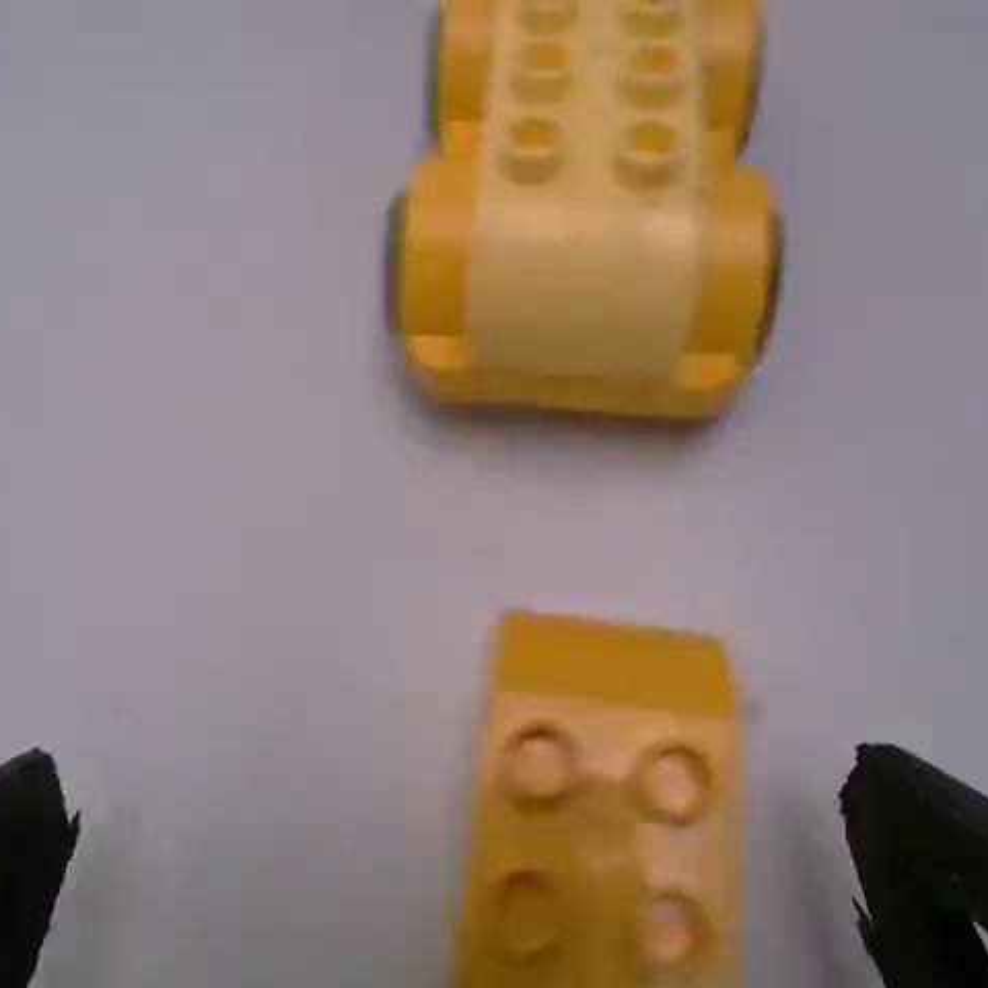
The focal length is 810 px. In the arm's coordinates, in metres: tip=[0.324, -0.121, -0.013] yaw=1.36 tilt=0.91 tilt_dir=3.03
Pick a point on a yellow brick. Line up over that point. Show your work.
Yellow brick: pixel (604, 826)
Where the gripper would land: (462, 795)
Offset right in the picture ≈ 0.016 m
Offset up in the picture ≈ -0.004 m
Picture right, in the arm's axes = (cos(yaw), sin(yaw)) = (cos(1.36), sin(1.36)) = (0.209, 0.978)
Picture up, in the arm's axes = (-sin(yaw), cos(yaw)) = (-0.978, 0.209)
Move = offset right × picture right + offset up × picture up = 0.016 × (0.209, 0.978) + (-0.004) × (-0.978, 0.209) = (0.007, 0.015) m
New position = tip + move = (0.324, -0.121) + (0.007, 0.015) = (0.331, -0.106) m
Length of the move = √(0.007² + 0.015²) = 0.017 m
Lined up before the move (within 0.02 m)? 0.017 < 0.02, so yes
